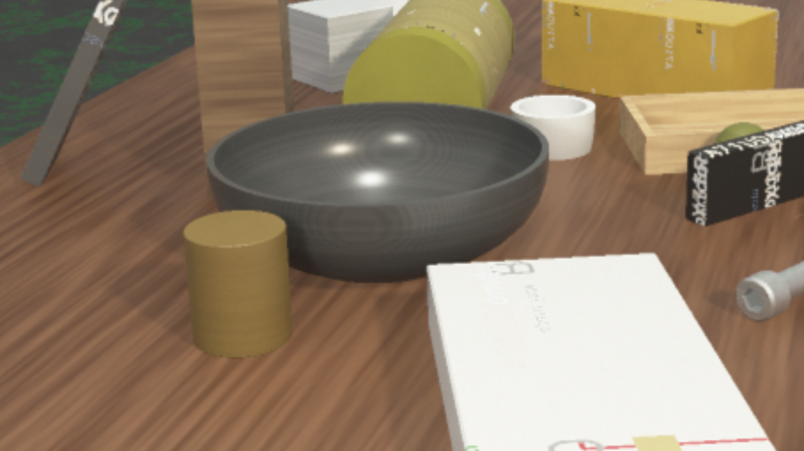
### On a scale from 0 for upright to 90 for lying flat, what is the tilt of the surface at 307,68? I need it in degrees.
0

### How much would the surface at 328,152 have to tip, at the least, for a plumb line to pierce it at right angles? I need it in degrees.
64

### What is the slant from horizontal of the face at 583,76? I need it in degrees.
90

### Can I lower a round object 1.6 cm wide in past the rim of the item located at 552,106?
yes

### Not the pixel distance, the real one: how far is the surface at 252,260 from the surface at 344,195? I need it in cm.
13.6

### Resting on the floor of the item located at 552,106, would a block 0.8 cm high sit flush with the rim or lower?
yes

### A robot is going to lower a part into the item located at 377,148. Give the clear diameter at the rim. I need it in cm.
12.3

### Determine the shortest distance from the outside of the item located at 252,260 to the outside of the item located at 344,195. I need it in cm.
0.7

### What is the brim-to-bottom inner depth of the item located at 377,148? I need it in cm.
3.7

